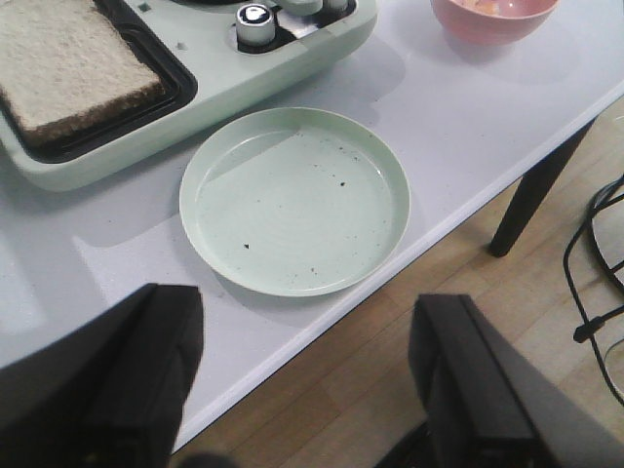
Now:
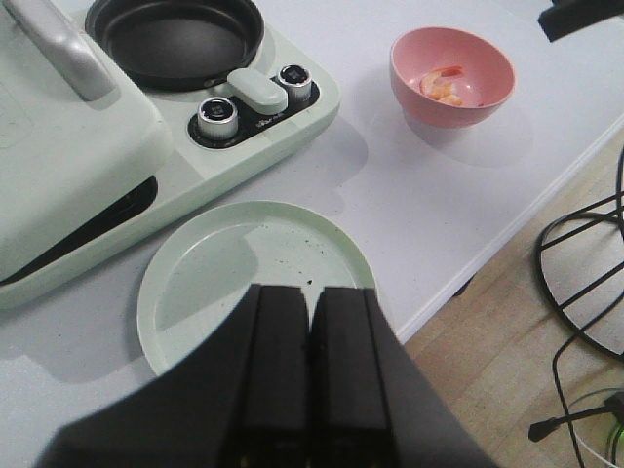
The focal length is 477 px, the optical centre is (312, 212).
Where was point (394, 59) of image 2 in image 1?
out of view
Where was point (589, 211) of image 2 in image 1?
out of view
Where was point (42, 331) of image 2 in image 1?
[94, 217]
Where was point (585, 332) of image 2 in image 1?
out of view
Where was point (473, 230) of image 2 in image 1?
[511, 142]
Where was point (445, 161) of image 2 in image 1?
[485, 78]
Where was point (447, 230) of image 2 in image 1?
[483, 142]
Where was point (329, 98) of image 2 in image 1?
[365, 9]
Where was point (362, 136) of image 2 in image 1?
[400, 56]
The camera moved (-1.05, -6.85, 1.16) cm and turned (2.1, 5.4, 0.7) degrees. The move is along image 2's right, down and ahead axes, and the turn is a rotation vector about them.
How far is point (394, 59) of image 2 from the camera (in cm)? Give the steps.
In image 1: out of view, so can't triangulate
Depth by eye ≈ 51.4 cm
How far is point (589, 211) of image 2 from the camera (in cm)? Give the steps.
In image 1: out of view, so can't triangulate
Depth by eye ≈ 153.4 cm
